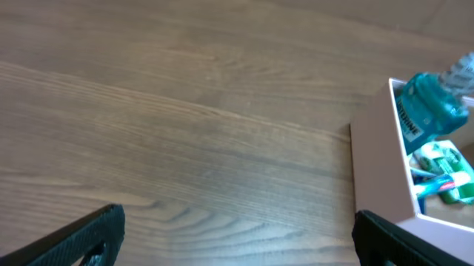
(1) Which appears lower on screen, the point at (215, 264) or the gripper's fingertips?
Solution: the point at (215, 264)
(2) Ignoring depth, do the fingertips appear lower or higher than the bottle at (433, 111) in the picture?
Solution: lower
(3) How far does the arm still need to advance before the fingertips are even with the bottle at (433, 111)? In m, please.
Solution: 0.180 m
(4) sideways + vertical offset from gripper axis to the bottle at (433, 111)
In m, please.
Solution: right: 0.219 m and down: 0.023 m
